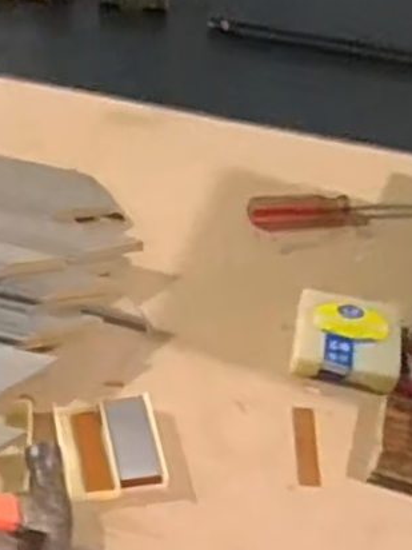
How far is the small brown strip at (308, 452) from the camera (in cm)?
58.9
